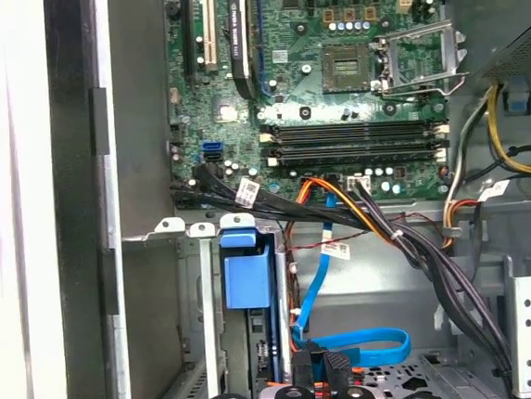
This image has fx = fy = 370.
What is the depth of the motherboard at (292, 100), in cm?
33.0
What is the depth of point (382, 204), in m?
0.33
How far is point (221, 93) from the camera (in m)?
0.33
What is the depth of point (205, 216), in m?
0.33
